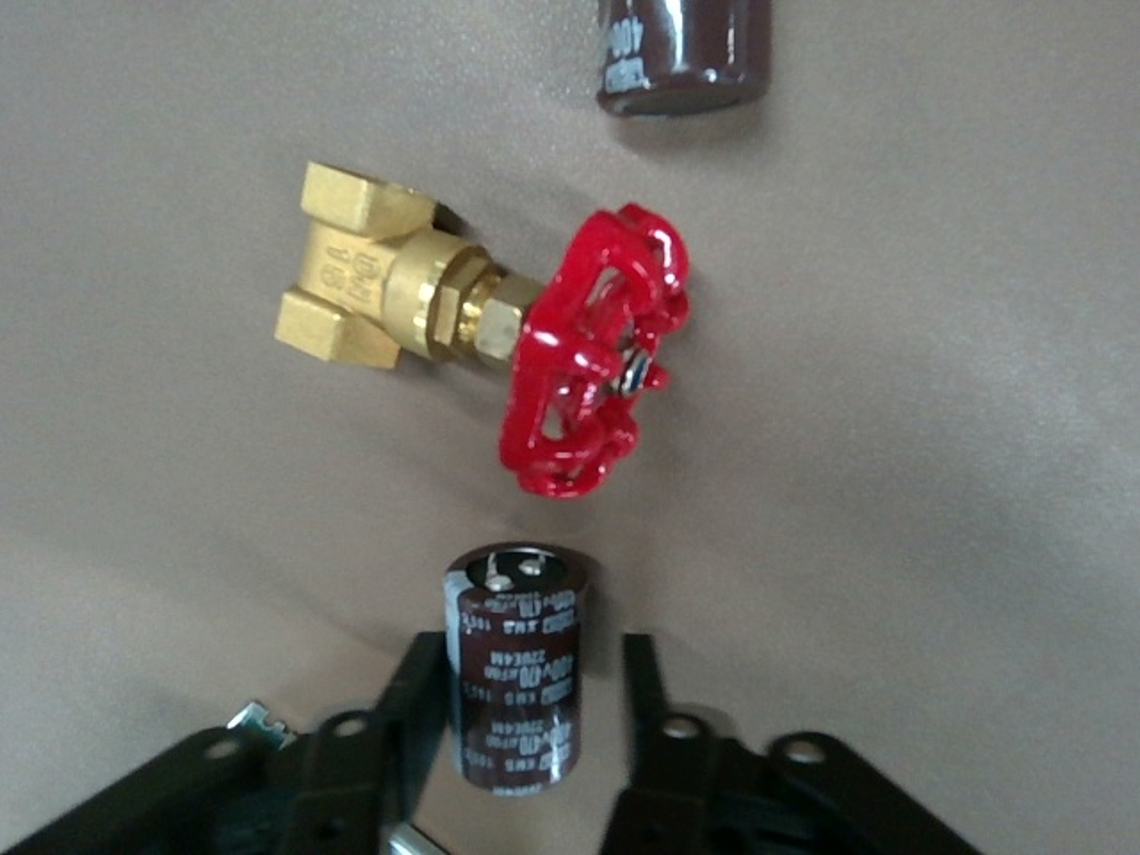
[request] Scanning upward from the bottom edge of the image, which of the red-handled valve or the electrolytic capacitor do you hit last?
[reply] the red-handled valve
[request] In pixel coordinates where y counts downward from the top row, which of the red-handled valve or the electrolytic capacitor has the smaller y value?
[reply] the red-handled valve
